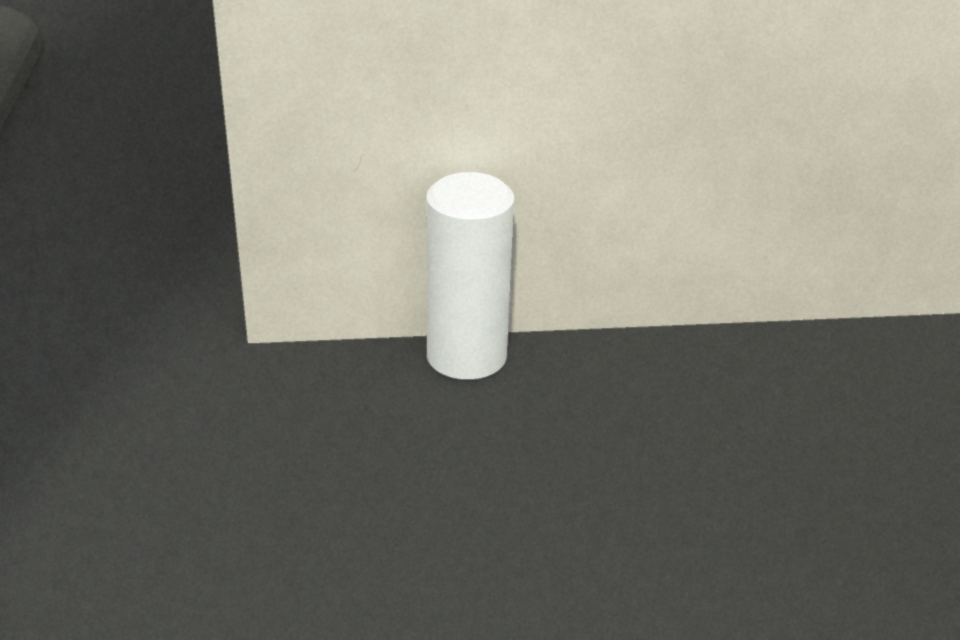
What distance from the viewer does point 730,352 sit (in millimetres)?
297

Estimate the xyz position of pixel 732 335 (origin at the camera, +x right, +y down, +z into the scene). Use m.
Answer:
(0.059, 0.004, 0.302)

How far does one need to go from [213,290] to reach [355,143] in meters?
0.065

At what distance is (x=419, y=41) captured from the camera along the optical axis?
0.256m

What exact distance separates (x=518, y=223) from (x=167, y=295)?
8.9 cm

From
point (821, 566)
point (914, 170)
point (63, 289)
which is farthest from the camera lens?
point (63, 289)

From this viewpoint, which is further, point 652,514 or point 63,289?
point 63,289

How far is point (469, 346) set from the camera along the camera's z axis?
0.279m

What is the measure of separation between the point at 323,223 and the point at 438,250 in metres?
0.028

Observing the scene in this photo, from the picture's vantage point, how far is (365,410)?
0.277 meters

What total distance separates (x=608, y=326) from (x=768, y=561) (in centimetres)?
7.8

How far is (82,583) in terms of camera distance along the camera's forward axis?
235 mm

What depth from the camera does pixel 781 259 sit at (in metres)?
0.297

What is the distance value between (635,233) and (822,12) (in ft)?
0.202

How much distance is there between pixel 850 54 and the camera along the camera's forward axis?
0.268 meters

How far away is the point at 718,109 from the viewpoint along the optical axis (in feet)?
0.892

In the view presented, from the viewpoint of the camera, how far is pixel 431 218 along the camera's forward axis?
0.265 metres

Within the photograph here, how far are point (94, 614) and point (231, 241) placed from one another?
0.124 metres

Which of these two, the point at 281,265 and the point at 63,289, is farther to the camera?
the point at 63,289

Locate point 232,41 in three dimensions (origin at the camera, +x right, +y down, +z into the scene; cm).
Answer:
(-4.8, -5.4, 25.2)

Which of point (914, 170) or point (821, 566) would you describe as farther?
point (914, 170)

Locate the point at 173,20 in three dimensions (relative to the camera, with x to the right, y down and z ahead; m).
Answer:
(-0.105, -0.103, 0.441)

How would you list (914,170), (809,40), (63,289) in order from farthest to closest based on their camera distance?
(63,289) → (914,170) → (809,40)
